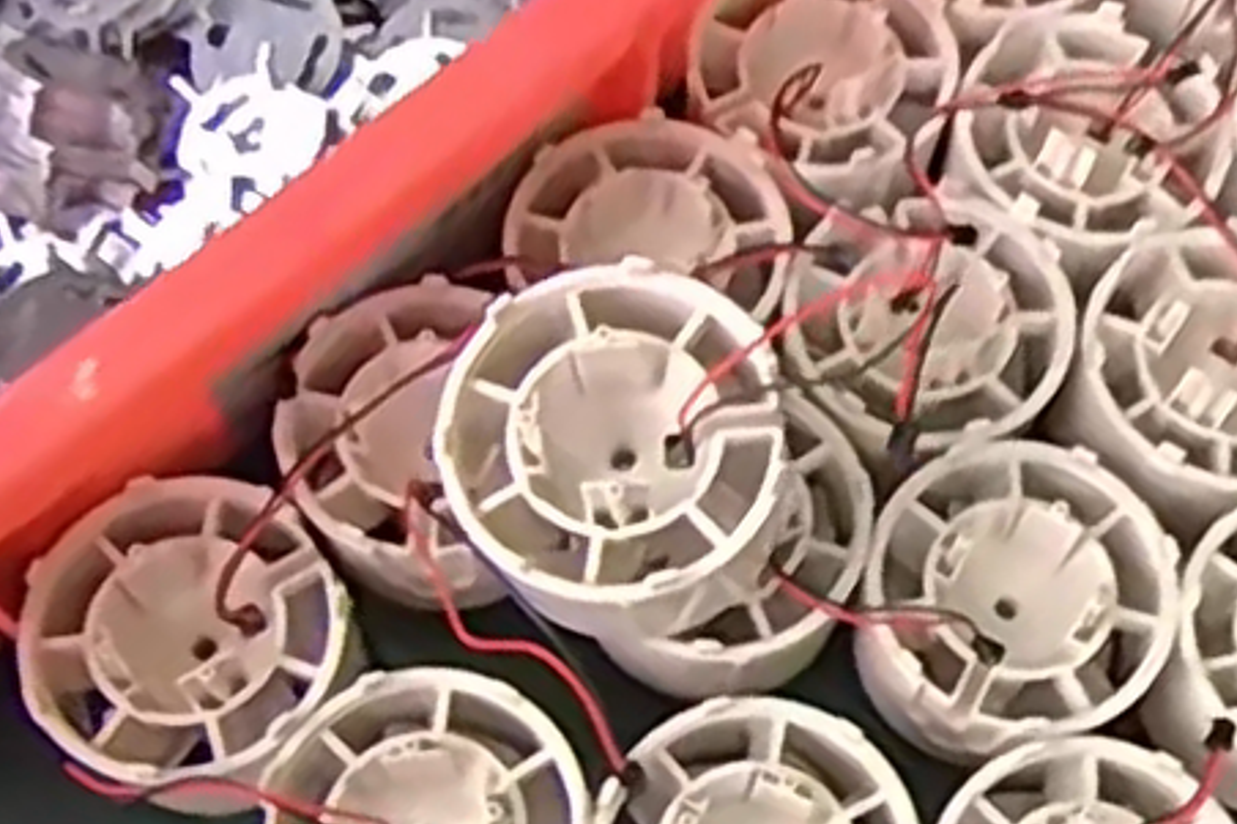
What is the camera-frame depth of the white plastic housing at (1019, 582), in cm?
26.9
